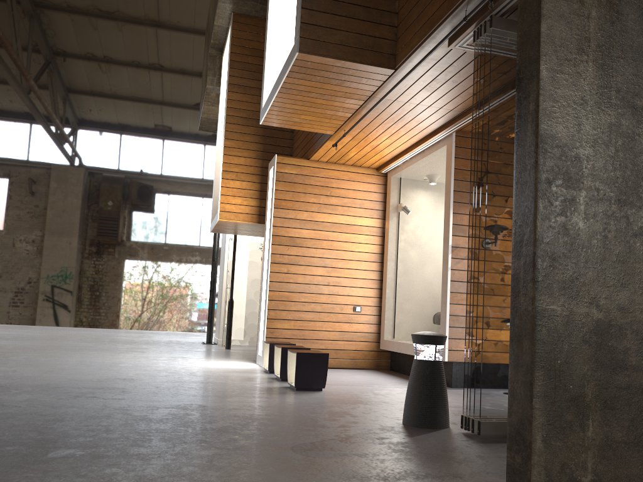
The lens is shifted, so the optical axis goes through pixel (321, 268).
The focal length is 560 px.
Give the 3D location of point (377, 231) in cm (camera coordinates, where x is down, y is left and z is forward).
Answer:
(-56, -86, 849)

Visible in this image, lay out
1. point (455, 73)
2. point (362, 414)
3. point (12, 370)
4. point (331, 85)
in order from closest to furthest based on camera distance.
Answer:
point (362, 414) → point (455, 73) → point (331, 85) → point (12, 370)

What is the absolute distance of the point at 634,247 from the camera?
7.06 feet

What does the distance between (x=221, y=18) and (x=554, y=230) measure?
8.92 m

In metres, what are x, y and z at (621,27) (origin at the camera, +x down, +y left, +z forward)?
(-0.96, -1.19, 2.21)

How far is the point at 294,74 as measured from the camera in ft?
17.5

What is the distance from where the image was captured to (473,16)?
4154 millimetres

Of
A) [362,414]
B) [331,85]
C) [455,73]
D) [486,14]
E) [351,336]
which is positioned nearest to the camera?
[486,14]

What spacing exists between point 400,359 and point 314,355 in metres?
2.71

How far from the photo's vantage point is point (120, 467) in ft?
8.71

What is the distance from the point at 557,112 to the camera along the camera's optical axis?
2097mm

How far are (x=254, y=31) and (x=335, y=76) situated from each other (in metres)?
4.77

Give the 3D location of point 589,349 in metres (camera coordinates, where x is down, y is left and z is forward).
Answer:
(0.30, -0.99, 2.06)

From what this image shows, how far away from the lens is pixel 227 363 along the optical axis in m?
8.11

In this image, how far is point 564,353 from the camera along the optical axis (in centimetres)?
203

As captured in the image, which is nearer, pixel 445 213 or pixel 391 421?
pixel 391 421

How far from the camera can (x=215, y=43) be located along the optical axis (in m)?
10.4

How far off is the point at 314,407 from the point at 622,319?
299 centimetres

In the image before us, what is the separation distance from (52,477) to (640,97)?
294 cm

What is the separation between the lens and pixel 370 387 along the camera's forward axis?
6227 mm

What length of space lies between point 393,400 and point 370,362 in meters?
2.96

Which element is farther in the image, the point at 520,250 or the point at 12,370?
the point at 12,370

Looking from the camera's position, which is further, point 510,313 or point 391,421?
point 391,421
